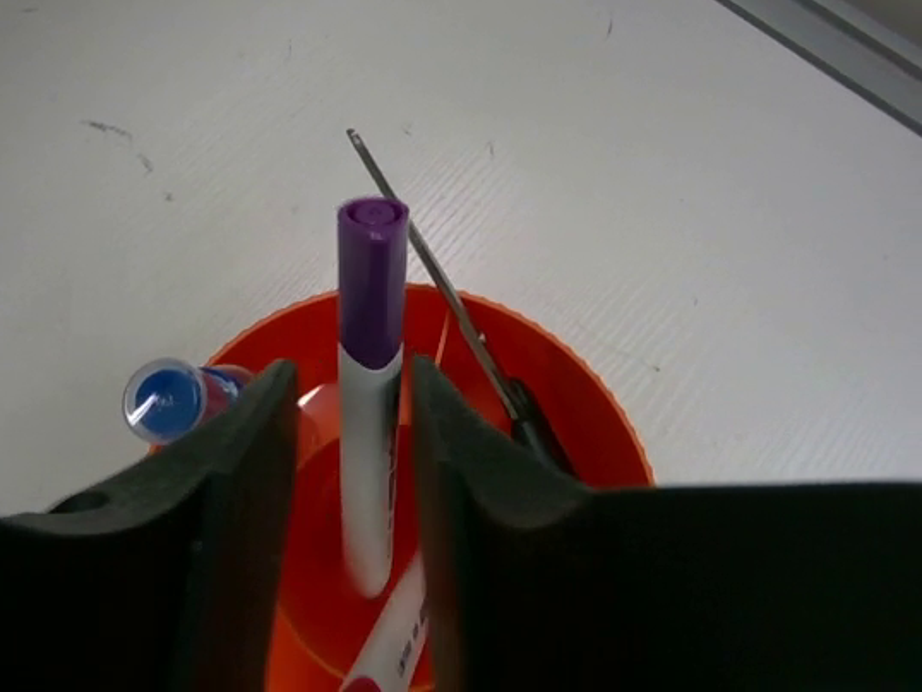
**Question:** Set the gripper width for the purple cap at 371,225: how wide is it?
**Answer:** about 1.1 cm

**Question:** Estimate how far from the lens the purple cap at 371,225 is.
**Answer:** about 10.8 cm

